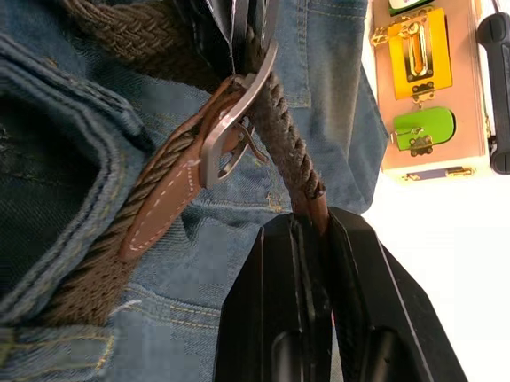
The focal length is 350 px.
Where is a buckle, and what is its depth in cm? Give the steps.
Location: (235, 120)
Edges: (207, 188), (274, 40)
Size in the image = sqrt((274 - 207)^2 + (188 - 40)^2) = 162 px
Real size: about 4.6 cm
Depth = focal length * real size / size in the image = 350 * 4.6 / 162 = 9.9 cm
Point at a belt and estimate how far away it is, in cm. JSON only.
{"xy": [146, 35], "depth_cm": 10.5}
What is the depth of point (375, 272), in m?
0.07
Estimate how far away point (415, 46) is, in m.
0.49
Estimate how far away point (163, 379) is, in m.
0.17
